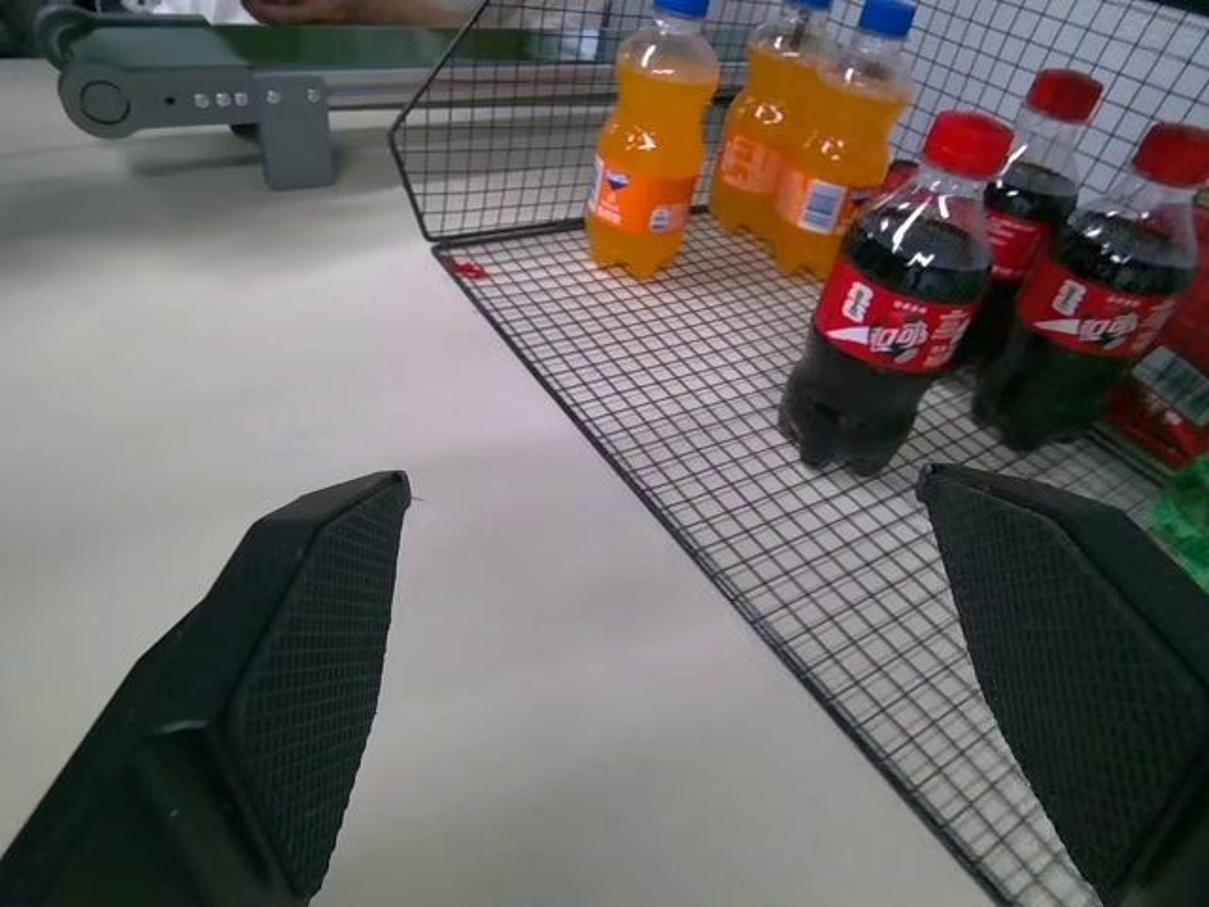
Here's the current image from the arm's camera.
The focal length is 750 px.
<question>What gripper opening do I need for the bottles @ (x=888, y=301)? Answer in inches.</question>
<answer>Around 2.4in across.</answer>
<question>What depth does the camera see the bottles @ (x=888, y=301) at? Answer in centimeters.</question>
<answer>I'd estimate 29.9cm.</answer>
